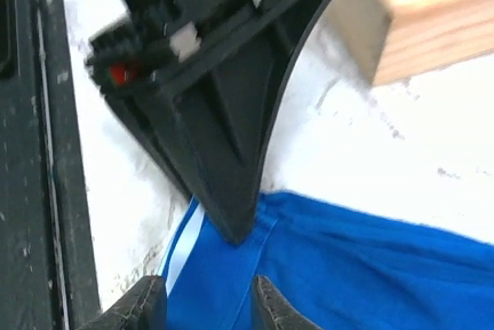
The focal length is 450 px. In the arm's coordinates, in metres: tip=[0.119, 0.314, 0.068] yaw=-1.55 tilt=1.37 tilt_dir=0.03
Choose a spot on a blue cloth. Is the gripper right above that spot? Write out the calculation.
Blue cloth: pixel (403, 291)
Spot straight below the gripper: (218, 327)
Offset right in the image: about 0.079 m
Offset up in the image: about 0.014 m
Image right, in the arm's axes = (cos(yaw), sin(yaw)) = (cos(-1.55), sin(-1.55)) = (0.021, -1.000)
Image up, in the arm's axes = (-sin(yaw), cos(yaw)) = (1.000, 0.021)
Move = offset right * image right + offset up * image up = 0.079 * (0.021, -1.000) + 0.014 * (1.000, 0.021) = (0.016, -0.079) m
Goal = tip + move = (0.119, 0.314) + (0.016, -0.079) = (0.135, 0.235) m
Distance to move = sqrt(0.016^2 + (-0.079)^2) = 0.081 m
Lined up (within 0.02 m)? 0.081 >= 0.02, so no
